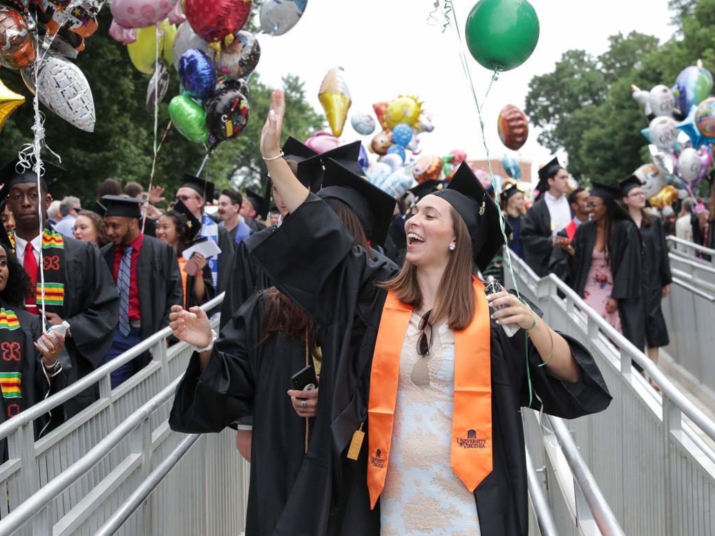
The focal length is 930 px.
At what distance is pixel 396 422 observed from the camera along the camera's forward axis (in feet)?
9.98

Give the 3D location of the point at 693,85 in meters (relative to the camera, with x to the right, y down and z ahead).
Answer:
(5.76, -3.12, 15.84)

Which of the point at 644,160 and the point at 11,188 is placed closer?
the point at 11,188

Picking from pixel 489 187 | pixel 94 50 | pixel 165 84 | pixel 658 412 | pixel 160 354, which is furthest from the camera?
pixel 94 50

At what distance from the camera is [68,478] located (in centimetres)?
288

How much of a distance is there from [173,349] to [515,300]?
10.8 feet

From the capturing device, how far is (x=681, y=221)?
56.4 ft

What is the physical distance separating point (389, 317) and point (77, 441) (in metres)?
1.82

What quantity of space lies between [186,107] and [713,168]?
9.90m

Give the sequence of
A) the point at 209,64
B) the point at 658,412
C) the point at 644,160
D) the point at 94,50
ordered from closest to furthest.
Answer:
the point at 658,412
the point at 209,64
the point at 94,50
the point at 644,160

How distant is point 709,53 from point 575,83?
28.2m

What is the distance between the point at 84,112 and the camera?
562 centimetres

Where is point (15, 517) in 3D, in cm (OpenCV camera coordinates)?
(-91, 66, 250)

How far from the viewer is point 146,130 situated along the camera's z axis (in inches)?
883

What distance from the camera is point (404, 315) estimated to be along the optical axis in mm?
3122

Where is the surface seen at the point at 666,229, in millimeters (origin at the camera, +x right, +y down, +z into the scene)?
(6897, -854, 20583)

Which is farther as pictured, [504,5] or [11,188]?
[11,188]

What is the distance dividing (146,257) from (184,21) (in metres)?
2.82

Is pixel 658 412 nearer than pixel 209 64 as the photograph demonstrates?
Yes

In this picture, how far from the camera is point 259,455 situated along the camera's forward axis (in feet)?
11.2

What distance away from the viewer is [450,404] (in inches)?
119

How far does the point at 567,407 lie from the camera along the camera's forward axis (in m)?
3.08

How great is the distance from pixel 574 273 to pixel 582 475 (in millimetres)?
6203
